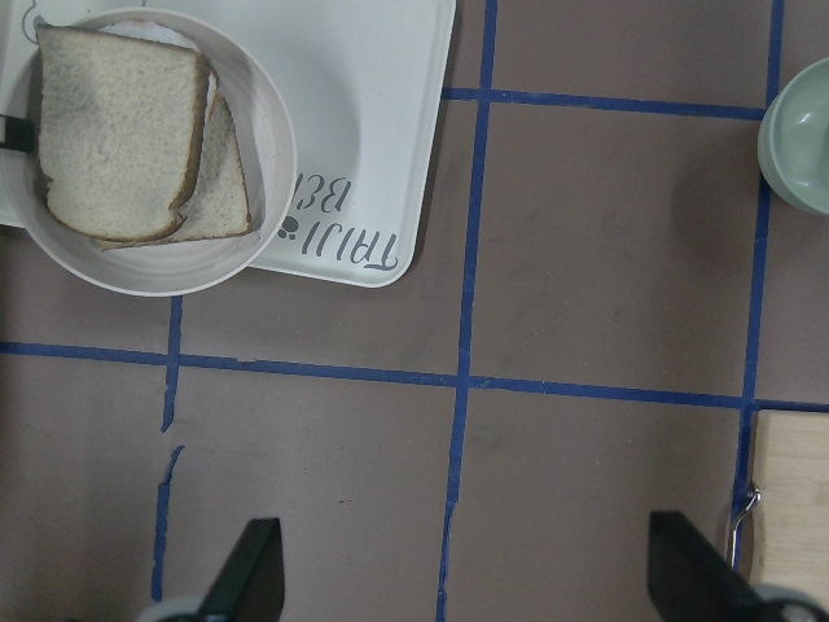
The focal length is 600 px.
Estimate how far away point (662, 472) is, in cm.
50.2
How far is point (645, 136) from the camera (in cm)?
49.7
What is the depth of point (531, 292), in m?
0.501
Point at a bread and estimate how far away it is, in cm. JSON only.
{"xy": [124, 100], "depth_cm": 40.5}
